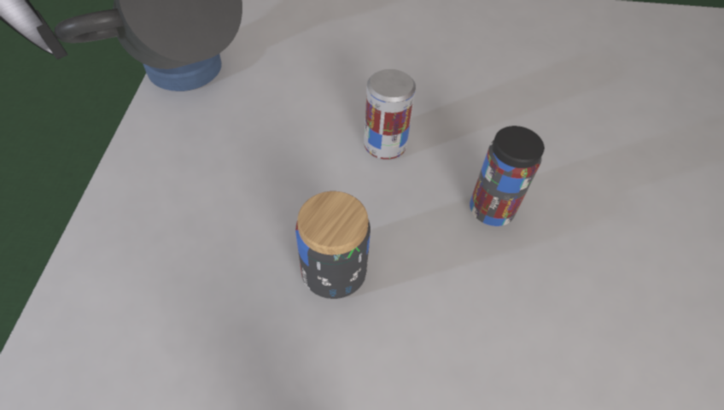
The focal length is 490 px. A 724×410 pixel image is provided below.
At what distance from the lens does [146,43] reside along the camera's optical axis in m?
0.276

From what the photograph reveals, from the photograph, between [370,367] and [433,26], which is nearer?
[370,367]

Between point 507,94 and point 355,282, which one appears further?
point 507,94

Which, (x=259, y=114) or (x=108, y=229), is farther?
(x=259, y=114)

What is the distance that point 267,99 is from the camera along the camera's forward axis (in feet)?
2.665

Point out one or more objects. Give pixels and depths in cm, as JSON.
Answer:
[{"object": "jar", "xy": [506, 175], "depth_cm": 58.9}, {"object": "can", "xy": [388, 113], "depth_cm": 66.2}, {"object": "mug", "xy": [160, 29], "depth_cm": 27.8}]

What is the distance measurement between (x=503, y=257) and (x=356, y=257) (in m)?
0.222

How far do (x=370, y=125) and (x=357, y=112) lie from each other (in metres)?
0.114

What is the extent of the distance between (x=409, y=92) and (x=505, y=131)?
13.9cm

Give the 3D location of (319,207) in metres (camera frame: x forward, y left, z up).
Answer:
(0.541, 0.046, -0.002)

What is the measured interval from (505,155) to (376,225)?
0.197m

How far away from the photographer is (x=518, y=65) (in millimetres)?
887

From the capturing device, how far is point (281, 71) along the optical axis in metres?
0.855

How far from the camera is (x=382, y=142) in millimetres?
709

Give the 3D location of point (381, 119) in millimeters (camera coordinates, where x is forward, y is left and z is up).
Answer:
(674, -26, 117)

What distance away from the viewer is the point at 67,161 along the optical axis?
5.989 feet

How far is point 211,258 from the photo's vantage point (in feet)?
2.080

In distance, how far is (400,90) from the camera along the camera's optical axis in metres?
0.653
